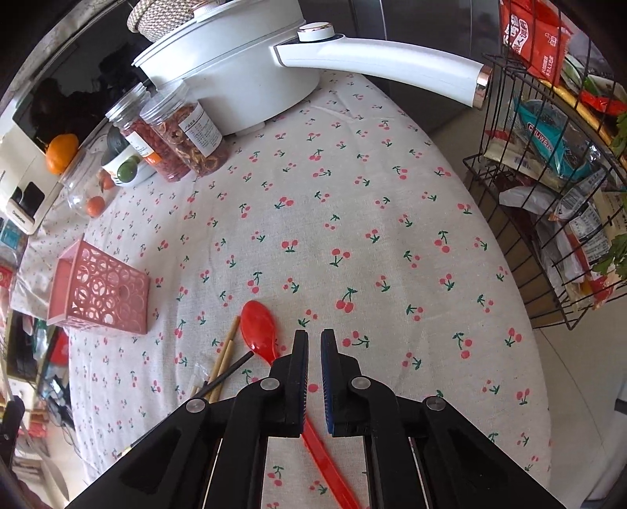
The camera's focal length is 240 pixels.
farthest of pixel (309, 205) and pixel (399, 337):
pixel (309, 205)
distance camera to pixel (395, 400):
7.0 cm
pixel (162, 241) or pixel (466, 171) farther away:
pixel (466, 171)
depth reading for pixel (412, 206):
17.9 cm
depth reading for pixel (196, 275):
20.7 cm
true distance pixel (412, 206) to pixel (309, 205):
8.7 cm
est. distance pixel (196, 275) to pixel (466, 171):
40.8 cm
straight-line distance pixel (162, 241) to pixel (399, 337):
25.9 cm
